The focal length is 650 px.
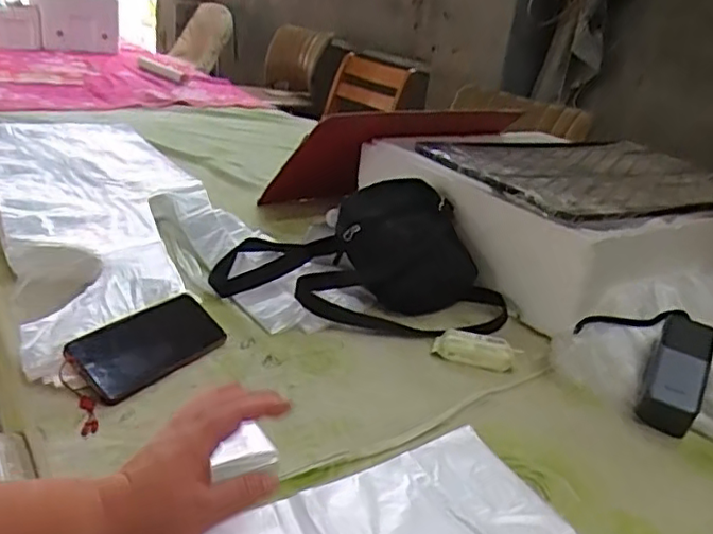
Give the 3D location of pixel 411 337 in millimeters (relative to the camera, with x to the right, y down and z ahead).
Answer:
(67, 87, 799)

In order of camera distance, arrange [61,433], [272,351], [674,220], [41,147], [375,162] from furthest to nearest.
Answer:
[41,147]
[375,162]
[674,220]
[272,351]
[61,433]

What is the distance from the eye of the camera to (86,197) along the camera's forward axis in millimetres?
1020

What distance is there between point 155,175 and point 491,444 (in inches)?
29.28

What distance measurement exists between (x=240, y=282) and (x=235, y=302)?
0.028m

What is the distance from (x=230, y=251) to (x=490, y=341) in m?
0.379

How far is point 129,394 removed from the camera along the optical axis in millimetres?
638

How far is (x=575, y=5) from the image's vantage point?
2129 millimetres

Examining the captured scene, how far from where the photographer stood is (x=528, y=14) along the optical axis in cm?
230.0

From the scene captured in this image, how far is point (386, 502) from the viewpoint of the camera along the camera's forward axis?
1.776ft

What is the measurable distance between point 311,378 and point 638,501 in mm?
336

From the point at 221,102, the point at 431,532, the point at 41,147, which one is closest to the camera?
the point at 431,532

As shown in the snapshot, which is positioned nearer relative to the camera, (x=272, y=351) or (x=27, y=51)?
(x=272, y=351)

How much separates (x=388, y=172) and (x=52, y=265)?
1.608ft

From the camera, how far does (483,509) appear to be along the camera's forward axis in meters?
0.547

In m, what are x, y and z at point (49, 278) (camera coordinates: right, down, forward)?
(-0.370, 0.013, 0.785)

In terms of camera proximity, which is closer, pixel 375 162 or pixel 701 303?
pixel 701 303

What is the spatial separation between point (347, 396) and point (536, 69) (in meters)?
2.171

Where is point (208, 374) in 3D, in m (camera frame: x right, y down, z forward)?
(-0.152, 0.111, 0.670)

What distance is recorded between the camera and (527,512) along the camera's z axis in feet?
1.799

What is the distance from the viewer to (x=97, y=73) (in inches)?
78.43

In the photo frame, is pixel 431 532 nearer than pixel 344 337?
Yes

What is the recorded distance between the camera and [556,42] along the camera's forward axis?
7.283ft
